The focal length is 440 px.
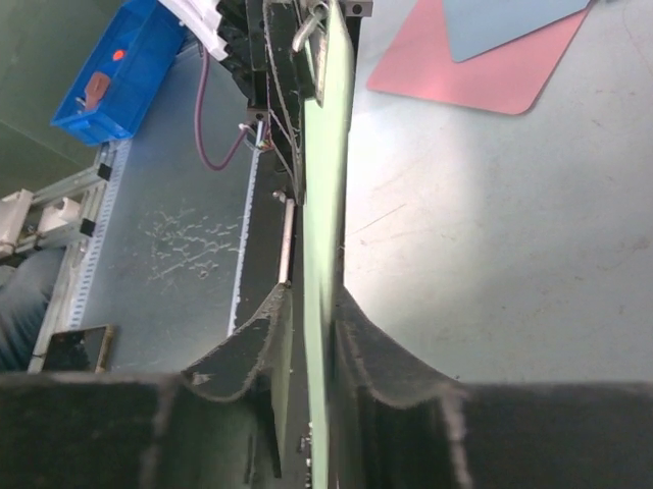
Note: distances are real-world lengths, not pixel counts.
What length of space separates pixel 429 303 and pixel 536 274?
9.6 cm

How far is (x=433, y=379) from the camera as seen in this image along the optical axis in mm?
78

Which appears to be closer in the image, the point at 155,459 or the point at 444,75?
the point at 155,459

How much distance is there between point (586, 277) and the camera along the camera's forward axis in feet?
1.181

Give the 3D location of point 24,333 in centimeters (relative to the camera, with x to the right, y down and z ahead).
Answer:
(-60.3, 17.8, 85.6)

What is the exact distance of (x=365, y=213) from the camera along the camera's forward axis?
0.499m

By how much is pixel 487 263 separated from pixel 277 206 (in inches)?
10.92

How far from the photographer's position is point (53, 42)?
1.522 m

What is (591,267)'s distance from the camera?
1.183ft

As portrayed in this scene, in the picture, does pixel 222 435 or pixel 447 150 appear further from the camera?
pixel 447 150

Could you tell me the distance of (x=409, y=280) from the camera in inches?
17.32

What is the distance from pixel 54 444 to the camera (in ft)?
0.098

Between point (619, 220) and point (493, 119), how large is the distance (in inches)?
6.38

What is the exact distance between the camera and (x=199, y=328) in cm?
56.0

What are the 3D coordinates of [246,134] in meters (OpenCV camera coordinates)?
(-0.122, -0.167, 0.666)

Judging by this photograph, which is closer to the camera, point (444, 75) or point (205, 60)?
point (444, 75)

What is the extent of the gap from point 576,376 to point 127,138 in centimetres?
84.2
